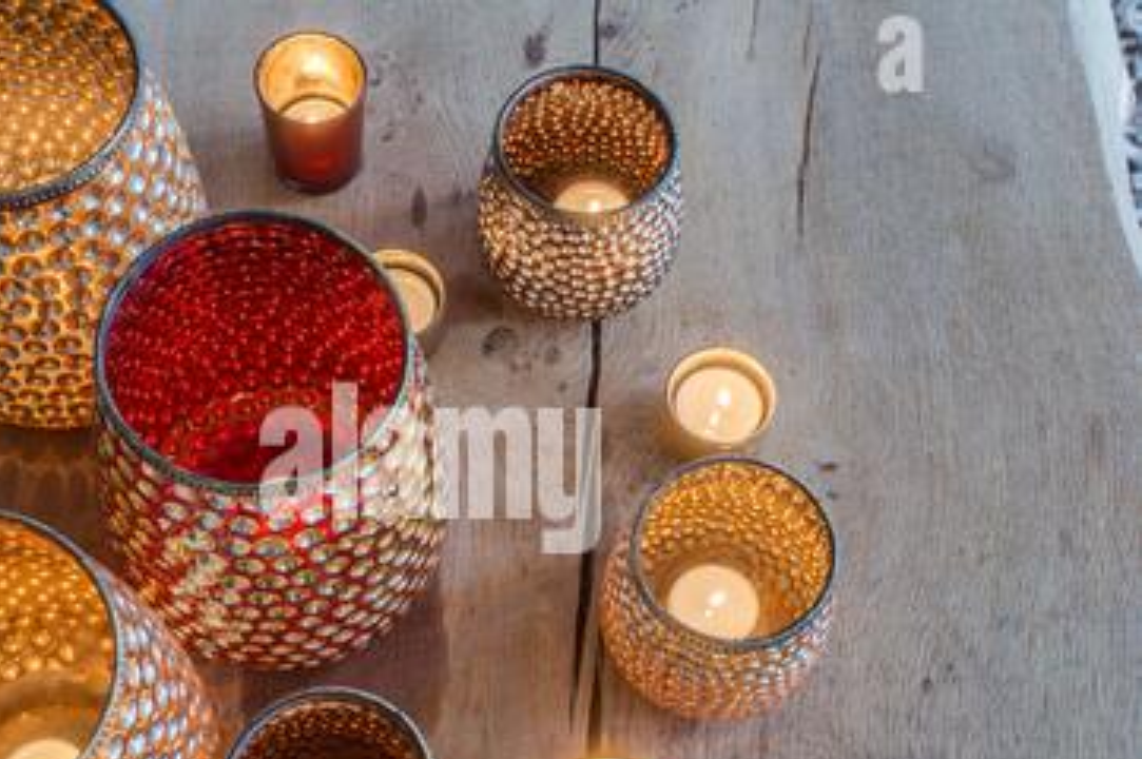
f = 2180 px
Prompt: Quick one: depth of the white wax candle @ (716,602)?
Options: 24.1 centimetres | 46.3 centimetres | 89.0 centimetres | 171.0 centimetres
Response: 89.0 centimetres

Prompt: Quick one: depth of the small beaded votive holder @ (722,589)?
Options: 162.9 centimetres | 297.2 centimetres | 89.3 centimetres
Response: 89.3 centimetres

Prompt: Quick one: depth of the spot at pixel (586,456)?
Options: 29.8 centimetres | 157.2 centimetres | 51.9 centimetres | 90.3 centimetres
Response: 90.3 centimetres

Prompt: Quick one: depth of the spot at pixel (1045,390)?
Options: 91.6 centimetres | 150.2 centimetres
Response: 91.6 centimetres

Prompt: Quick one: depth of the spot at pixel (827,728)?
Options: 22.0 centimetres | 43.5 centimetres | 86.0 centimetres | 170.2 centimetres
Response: 86.0 centimetres

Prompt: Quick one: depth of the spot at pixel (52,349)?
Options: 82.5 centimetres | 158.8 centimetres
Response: 82.5 centimetres

